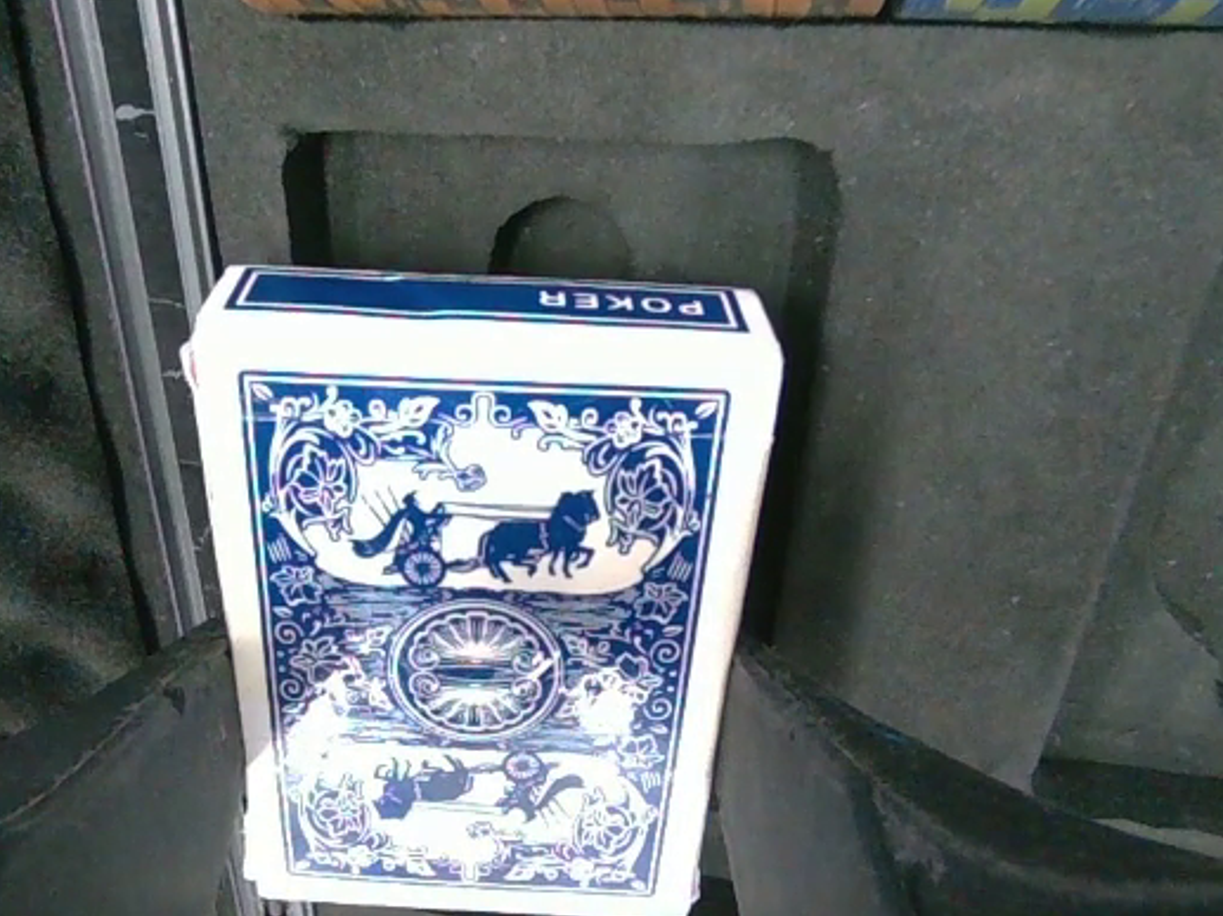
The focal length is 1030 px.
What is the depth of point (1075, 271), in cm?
11.0
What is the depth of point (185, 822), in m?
0.107
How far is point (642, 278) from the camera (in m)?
0.135
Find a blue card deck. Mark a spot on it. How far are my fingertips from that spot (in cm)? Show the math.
Where the fingertips would meet: pixel (478, 640), depth ≈ 14.9 cm
Blue card deck: pixel (488, 439), depth ≈ 11.2 cm
Forward = object depth - fingertip depth = 11.2 - 14.9 = -3.7 cm
Right of the fingertips ≈ 0.2 cm
Down from the fingertips ≈ -2.6 cm
Distance = √(forward² + right² + down²) = √((-3.7)² + 0.2² + (-2.6)²) = 4.5 cm
